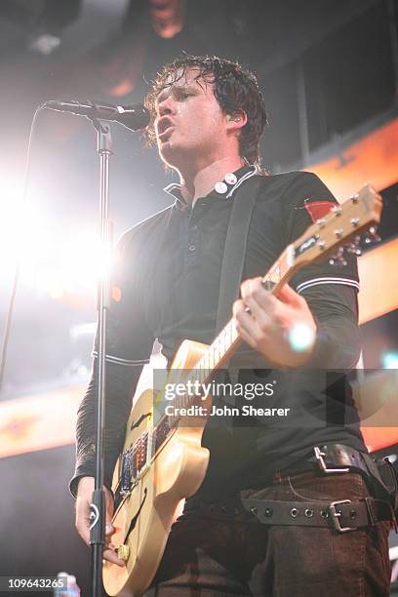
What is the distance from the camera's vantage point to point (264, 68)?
3305 mm

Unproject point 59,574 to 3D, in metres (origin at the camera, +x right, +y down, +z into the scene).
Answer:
(-0.65, 1.29, 3.20)

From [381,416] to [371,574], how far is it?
3.83 feet

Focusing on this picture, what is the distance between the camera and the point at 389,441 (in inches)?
98.0

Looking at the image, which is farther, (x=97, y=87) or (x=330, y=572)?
(x=97, y=87)

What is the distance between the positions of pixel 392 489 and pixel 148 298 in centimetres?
82

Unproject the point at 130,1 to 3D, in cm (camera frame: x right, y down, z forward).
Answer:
(-34, -145, 333)

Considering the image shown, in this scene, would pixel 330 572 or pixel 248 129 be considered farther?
pixel 248 129

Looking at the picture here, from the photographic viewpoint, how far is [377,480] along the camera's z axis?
1.45m

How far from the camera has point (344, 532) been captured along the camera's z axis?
139 cm

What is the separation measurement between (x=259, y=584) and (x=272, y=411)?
367mm

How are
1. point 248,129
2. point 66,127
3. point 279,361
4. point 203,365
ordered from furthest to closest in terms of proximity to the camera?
1. point 66,127
2. point 248,129
3. point 203,365
4. point 279,361

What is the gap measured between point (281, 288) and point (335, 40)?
7.96 ft

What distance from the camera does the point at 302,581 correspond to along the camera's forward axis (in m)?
1.38

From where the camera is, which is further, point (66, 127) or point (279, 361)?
point (66, 127)

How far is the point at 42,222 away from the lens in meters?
3.49

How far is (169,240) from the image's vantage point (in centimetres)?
194

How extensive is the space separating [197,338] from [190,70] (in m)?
0.93

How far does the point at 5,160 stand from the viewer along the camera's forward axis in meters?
3.47

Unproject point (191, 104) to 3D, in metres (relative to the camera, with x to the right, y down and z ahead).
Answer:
(-0.02, -0.58, 2.03)

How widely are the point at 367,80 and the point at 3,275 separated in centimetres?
209

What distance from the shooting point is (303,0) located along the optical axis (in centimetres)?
331

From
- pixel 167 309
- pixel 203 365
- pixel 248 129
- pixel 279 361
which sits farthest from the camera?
pixel 248 129
